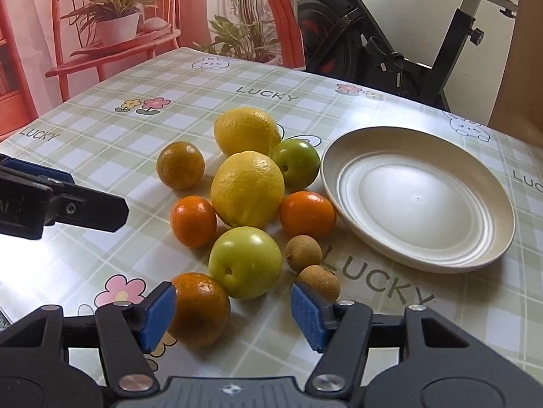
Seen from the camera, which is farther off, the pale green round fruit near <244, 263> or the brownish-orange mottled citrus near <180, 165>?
I think the brownish-orange mottled citrus.
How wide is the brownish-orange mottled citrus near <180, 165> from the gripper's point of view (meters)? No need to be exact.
0.04m wide.
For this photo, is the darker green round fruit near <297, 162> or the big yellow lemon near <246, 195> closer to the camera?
The big yellow lemon is nearer.
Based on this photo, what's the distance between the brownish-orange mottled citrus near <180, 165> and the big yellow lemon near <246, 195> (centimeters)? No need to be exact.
About 8cm apart.
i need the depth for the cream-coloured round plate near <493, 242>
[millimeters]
I'd say 206mm.
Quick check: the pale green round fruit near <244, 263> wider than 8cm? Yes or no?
no
